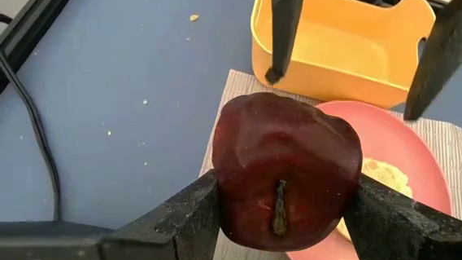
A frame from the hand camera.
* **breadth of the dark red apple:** 0.05 metres
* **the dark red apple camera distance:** 0.09 metres
